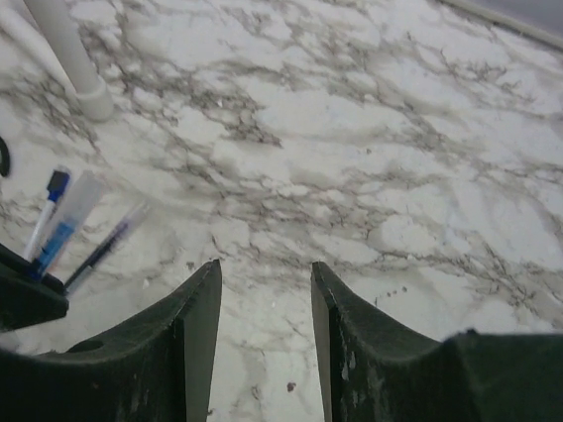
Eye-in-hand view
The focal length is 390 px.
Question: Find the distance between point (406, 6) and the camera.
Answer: ~566 mm.

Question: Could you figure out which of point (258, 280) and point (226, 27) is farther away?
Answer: Point (226, 27).

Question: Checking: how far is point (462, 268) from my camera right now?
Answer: ~429 mm.

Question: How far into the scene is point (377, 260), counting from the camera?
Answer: ~420 mm.

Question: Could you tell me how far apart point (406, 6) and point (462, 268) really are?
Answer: ~386 mm.

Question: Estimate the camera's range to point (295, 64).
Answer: ~499 mm.

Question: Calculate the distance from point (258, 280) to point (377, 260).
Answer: ~131 mm.

